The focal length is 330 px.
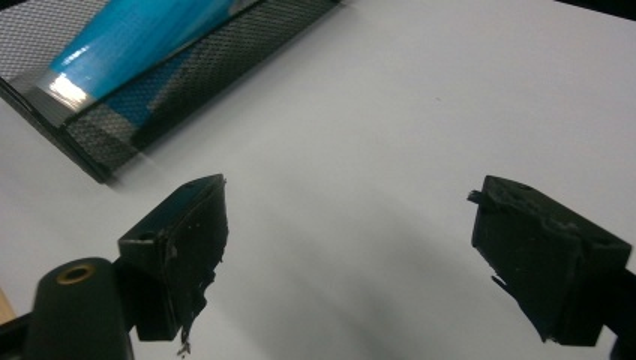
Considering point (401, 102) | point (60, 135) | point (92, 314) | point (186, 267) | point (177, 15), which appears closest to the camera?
point (92, 314)

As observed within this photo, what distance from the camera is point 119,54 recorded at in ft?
0.64

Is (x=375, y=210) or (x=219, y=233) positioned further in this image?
(x=375, y=210)

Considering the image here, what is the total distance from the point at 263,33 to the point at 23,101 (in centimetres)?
17.2

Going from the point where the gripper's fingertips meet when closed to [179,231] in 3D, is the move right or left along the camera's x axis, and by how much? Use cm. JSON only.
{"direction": "left", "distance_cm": 3.8}

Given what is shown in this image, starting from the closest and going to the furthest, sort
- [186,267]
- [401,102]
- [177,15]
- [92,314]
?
[92,314] → [186,267] → [177,15] → [401,102]

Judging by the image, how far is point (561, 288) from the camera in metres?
0.07

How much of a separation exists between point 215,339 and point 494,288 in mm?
150

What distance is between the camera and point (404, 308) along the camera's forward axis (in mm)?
172

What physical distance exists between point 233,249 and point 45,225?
0.13 m

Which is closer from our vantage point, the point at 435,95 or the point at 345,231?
the point at 345,231

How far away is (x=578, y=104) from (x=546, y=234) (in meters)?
0.25

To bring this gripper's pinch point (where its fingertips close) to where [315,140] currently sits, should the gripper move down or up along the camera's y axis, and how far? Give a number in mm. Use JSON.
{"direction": "up", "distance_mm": 36}

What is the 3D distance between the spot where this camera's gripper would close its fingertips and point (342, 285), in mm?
86

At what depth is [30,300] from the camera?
7.24 inches

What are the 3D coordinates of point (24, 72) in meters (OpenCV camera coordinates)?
(-0.279, -0.102, 0.309)

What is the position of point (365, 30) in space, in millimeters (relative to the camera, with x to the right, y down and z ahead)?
(47, -148, 323)

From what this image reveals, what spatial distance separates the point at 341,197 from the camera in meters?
0.21

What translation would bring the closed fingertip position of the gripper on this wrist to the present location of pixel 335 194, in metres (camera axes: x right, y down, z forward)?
(0.003, 0.003, 0.103)

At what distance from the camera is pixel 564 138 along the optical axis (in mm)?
232

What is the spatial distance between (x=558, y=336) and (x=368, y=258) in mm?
124

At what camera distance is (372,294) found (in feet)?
0.58

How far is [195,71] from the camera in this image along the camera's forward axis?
0.24 m

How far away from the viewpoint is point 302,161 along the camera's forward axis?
9.15 inches

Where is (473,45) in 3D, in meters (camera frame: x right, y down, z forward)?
(0.144, -0.124, 0.301)

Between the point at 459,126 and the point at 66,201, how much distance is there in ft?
0.93

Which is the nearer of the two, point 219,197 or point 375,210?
point 219,197
